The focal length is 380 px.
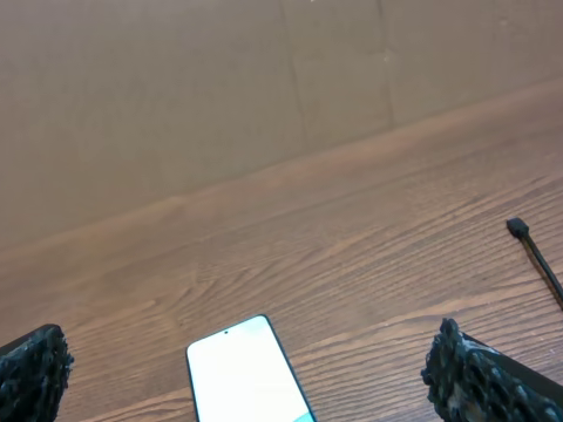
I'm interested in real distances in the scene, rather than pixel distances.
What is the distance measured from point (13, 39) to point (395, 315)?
1.893 ft

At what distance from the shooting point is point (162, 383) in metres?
0.30

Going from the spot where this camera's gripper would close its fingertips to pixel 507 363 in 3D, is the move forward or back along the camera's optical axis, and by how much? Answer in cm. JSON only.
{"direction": "back", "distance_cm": 1.8}

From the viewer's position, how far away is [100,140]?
1.841ft

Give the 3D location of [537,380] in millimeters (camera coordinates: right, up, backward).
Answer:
(46, -30, -71)

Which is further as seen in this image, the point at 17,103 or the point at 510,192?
the point at 17,103

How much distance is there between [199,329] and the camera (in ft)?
1.14

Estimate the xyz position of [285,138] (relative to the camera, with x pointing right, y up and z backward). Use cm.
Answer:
(0.5, 11.7, -62.4)

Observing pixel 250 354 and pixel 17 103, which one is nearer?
pixel 250 354

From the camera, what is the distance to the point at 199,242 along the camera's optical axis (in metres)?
0.48

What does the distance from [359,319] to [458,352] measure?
0.776ft

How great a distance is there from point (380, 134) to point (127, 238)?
43.4cm

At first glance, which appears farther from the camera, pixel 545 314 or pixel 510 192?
pixel 510 192

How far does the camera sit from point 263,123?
1.989 ft

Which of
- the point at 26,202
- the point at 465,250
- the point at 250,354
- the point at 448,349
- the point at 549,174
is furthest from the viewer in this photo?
the point at 26,202

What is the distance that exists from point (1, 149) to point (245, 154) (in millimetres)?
367

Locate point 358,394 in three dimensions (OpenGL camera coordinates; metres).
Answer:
(0.052, -0.125, -0.263)

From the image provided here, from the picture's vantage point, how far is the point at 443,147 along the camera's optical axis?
550mm

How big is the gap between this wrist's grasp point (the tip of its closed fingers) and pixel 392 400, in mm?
202

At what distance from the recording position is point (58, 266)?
0.51 metres

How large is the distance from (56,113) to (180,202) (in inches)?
8.68

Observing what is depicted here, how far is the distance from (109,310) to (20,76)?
35.9cm

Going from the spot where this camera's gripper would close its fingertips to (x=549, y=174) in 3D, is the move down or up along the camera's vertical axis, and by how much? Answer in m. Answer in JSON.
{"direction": "up", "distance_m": 0.075}

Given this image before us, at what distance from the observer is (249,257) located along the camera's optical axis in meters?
0.43

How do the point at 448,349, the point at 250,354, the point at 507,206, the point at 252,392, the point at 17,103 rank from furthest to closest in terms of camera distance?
the point at 17,103 > the point at 507,206 > the point at 250,354 > the point at 252,392 > the point at 448,349

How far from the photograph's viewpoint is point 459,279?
13.09 inches

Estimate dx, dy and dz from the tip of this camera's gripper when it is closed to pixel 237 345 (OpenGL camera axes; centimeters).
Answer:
(-2.9, -7.7, -21.7)
